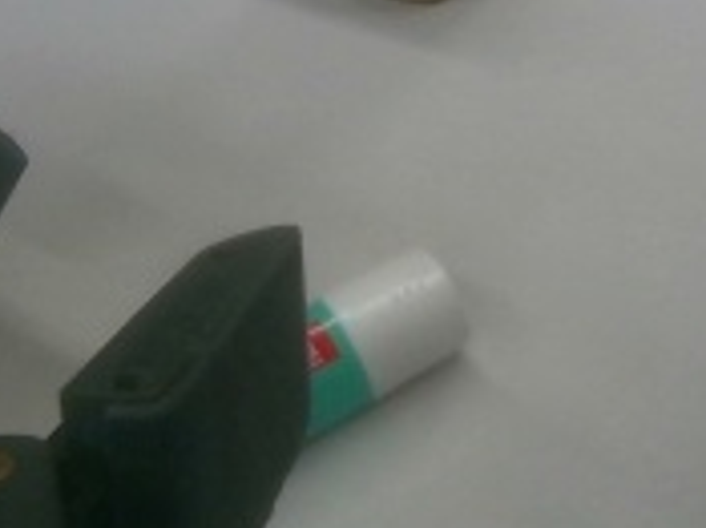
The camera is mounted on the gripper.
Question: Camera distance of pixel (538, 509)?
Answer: It's about 18.0 centimetres away.

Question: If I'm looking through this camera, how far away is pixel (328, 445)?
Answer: 20.1 centimetres or so.

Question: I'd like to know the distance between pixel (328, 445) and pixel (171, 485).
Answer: Somewhere around 13.4 centimetres.

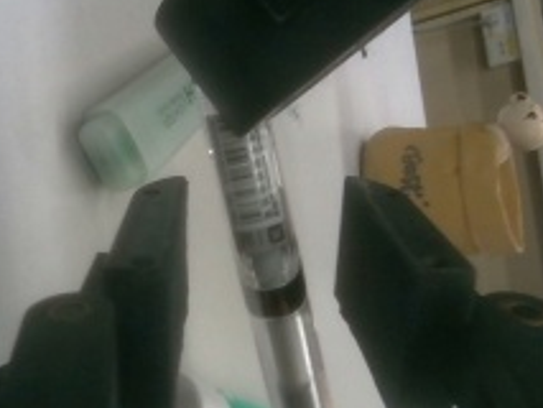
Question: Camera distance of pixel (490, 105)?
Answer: It's about 160.3 centimetres away.

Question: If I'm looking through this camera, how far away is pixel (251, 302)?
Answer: 10.1 centimetres or so.

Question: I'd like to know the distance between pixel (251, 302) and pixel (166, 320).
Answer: Somewhere around 3.0 centimetres.

